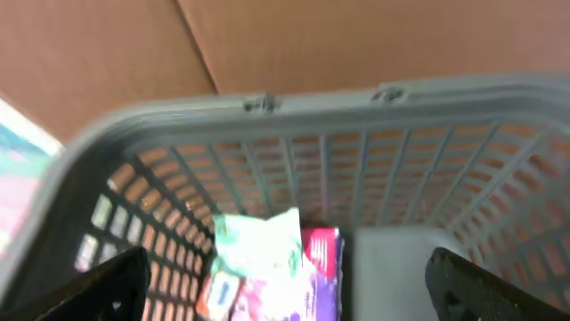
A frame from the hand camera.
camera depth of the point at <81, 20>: 0.250 m.
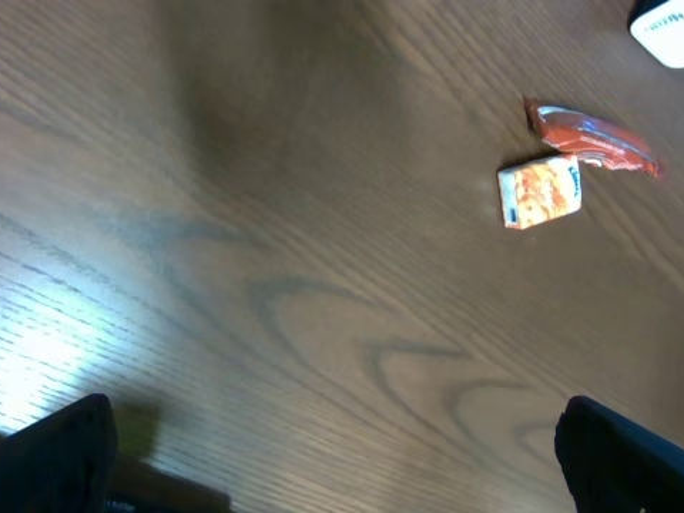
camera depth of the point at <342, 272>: 0.376 m.
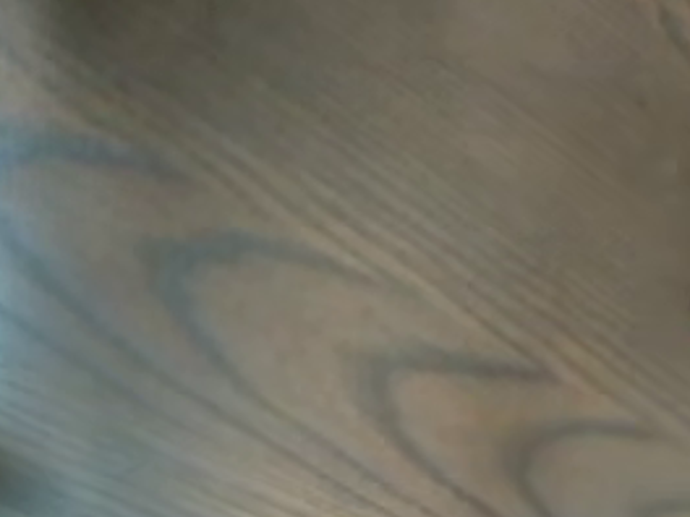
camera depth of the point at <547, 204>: 0.424 m.
